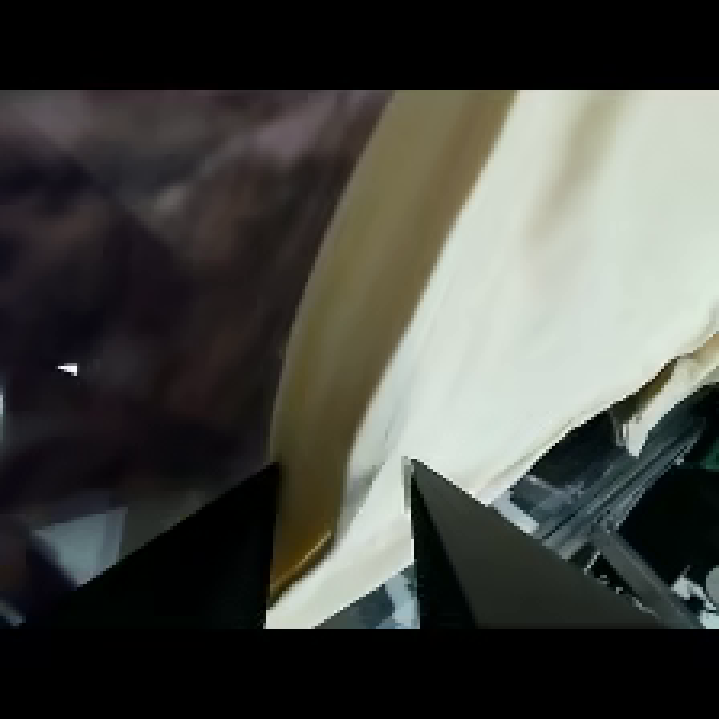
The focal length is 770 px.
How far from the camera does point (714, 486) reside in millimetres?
741

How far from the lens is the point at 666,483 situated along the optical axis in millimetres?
750
